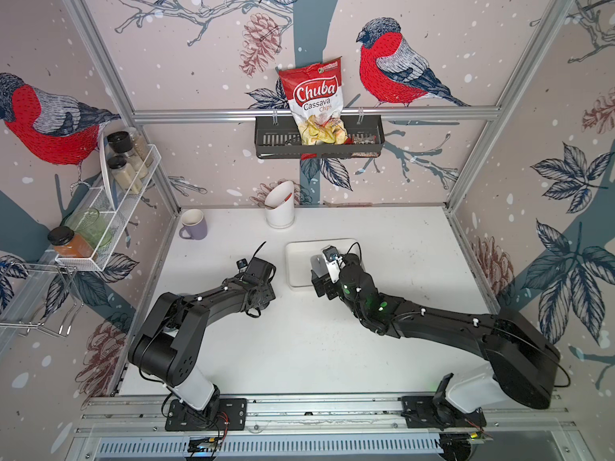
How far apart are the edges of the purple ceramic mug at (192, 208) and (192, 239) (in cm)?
11.5
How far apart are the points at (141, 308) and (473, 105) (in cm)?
131.5
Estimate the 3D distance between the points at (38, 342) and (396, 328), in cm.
77.4
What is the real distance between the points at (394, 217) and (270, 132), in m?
0.604
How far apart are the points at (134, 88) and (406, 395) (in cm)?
118.8
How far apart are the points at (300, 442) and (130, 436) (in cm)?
42.1
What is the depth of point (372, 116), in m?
0.930
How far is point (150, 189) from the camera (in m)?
1.097
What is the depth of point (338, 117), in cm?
88.2
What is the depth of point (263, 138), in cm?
95.1
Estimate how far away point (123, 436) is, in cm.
71.7
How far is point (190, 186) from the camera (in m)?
1.191
